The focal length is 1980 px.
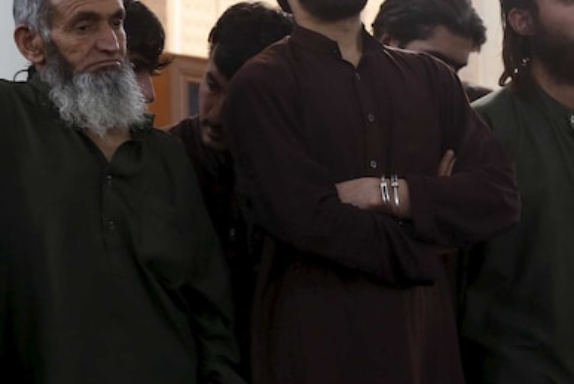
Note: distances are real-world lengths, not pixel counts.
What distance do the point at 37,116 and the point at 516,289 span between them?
119 cm

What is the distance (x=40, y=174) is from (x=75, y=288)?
0.27 metres

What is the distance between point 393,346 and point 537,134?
2.85 feet

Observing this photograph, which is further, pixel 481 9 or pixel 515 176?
pixel 481 9

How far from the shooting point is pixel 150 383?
421cm

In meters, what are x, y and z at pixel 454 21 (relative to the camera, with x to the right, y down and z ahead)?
(0.45, -0.46, 5.38)

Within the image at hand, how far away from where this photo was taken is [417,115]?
4.48 meters

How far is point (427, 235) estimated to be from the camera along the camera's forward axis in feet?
13.9

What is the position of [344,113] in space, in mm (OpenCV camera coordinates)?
(127, -173, 4409)

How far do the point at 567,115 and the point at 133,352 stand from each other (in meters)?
1.34

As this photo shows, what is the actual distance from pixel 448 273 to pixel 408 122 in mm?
423

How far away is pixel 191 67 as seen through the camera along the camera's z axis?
299 inches

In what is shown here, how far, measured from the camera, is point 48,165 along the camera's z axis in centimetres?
433

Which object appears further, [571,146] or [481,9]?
[481,9]

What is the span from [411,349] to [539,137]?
0.82m

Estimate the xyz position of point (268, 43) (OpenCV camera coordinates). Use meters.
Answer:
(-0.05, -0.38, 5.05)

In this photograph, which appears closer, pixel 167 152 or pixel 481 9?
pixel 167 152

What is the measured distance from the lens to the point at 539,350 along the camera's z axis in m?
4.59

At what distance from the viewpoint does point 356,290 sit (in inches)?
167

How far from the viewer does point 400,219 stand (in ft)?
13.9

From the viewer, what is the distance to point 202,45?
7845 mm
